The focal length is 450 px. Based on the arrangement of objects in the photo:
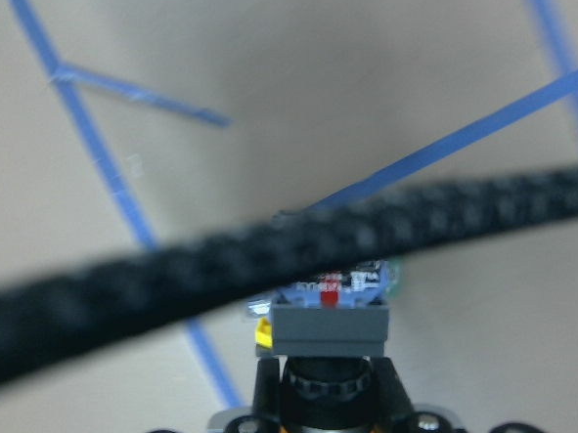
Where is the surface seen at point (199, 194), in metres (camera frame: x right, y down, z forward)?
(-0.049, -0.012, 0.249)

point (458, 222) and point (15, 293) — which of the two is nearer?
point (15, 293)

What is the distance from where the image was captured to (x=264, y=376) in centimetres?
13.7

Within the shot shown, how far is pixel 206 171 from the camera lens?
0.813ft

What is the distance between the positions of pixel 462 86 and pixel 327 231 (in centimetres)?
14.1

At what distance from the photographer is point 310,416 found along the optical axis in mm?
129

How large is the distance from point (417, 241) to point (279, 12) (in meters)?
0.141

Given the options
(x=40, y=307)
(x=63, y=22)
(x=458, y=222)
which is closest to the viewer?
(x=40, y=307)

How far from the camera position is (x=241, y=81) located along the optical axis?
9.54 inches

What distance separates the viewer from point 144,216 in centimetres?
25.0

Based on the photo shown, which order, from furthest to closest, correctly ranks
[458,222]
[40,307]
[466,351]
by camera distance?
[466,351] → [458,222] → [40,307]

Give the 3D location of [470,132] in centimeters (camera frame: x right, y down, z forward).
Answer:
(9.9, -4.6, 24.7)

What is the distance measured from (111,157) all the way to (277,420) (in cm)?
18.2

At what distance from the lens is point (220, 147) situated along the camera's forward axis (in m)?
0.246

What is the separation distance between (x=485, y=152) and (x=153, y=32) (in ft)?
0.621

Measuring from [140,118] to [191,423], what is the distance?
0.583 feet

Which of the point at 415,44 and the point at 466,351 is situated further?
the point at 466,351

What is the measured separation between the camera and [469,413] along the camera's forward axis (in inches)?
10.47

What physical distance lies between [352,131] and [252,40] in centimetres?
7.1

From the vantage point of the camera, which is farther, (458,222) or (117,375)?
(117,375)

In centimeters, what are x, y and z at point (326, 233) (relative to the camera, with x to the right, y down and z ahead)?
(1.3, 0.6, 15.3)

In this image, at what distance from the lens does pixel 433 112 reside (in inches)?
9.66

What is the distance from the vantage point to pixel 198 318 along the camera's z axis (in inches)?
5.97
